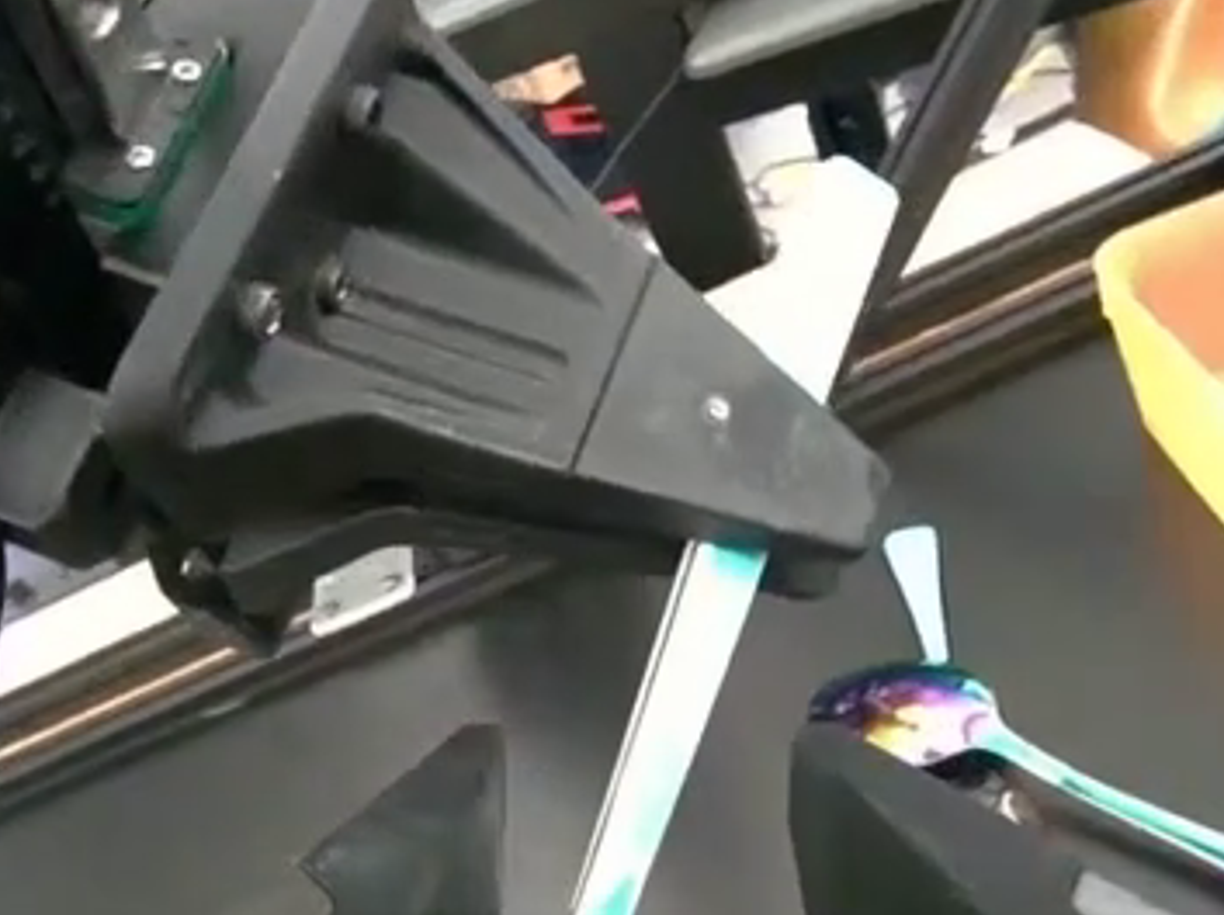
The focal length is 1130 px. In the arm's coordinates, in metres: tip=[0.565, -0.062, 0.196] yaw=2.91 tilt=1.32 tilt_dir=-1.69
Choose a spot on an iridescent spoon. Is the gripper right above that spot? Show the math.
Iridescent spoon: pixel (920, 712)
Where the gripper would land: below the picture
Error right in the picture: about 0.031 m
Error up in the picture: about 0.164 m
Picture right, in the arm's axes = (cos(yaw), sin(yaw)) = (cos(2.91), sin(2.91)) = (-0.973, 0.230)
Picture up, in the arm's axes = (-sin(yaw), cos(yaw)) = (-0.230, -0.973)
Move = error right * picture right + error up * picture up = 0.031 * (-0.973, 0.230) + 0.164 * (-0.230, -0.973) = (-0.068, -0.152) m
Target = tip + move = (0.565, -0.062) + (-0.068, -0.152) = (0.497, -0.214) m
Distance to move = sqrt((-0.068)^2 + (-0.152)^2) = 0.167 m
Lined up (within 0.02 m)? 0.167 >= 0.02, so no
